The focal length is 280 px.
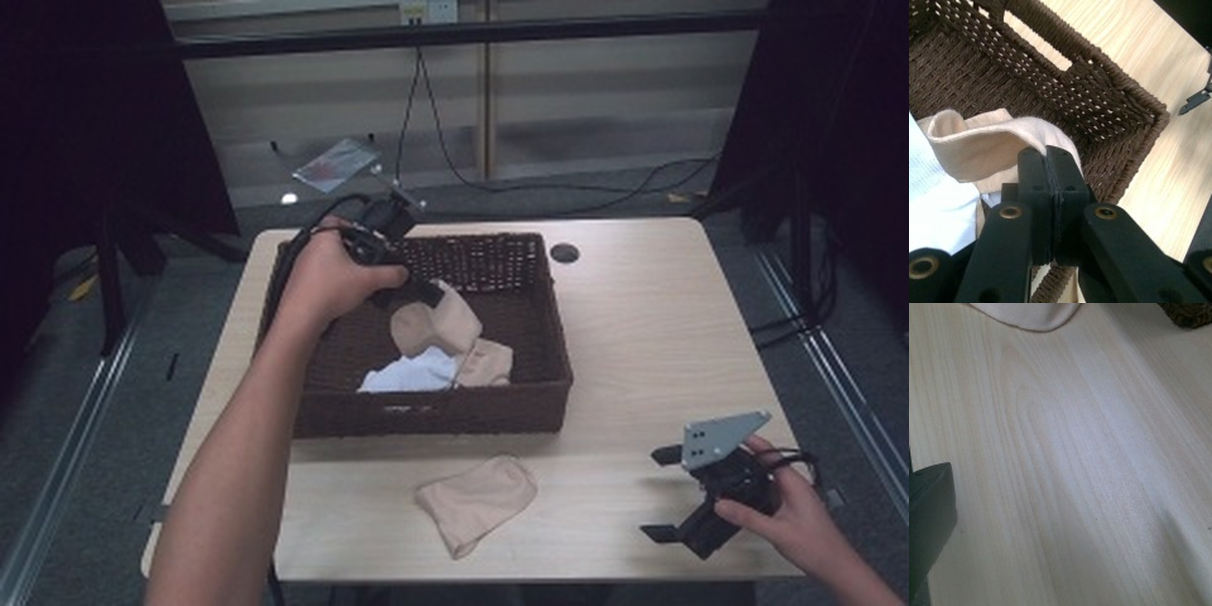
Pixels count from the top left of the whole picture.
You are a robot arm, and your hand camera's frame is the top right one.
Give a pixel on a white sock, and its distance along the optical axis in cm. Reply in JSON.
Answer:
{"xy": [913, 190], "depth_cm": 23.1}

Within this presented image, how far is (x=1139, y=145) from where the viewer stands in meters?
0.24

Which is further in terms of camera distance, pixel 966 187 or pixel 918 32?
pixel 918 32

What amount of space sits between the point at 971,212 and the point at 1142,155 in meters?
0.16

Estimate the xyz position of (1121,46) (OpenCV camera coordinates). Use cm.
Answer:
(8.8, -15.6, 42.4)

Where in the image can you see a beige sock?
(989, 148)

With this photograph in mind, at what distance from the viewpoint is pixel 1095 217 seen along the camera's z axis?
7.3cm

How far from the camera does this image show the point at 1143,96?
0.801 feet

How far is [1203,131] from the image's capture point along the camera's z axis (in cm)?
44.8

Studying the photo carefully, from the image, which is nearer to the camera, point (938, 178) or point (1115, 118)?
point (938, 178)

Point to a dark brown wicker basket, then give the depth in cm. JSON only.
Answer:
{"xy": [1101, 81], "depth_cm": 25.3}

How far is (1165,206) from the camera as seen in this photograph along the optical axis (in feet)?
1.25

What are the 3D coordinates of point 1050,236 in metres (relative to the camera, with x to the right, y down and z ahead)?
(-0.003, 0.026, 0.084)

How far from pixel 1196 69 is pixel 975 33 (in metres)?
0.36

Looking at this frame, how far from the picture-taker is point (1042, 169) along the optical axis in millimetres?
93

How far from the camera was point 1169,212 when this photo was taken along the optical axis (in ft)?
1.25

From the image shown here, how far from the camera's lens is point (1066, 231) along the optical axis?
0.273 ft

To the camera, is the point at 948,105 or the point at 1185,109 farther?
the point at 1185,109

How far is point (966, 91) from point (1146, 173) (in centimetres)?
25.3

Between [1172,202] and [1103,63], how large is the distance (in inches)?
9.17
